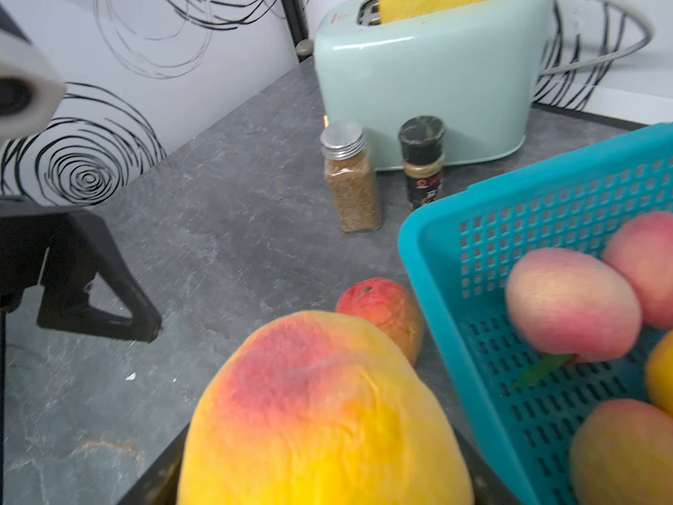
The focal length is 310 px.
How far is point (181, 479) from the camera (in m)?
0.061
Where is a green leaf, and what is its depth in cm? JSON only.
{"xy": [552, 361], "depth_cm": 20.4}
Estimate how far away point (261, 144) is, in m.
0.542
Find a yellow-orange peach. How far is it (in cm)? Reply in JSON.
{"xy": [320, 421], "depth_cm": 5.8}
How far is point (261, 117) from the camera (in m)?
0.601
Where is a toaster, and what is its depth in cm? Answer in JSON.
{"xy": [451, 65], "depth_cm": 28.9}
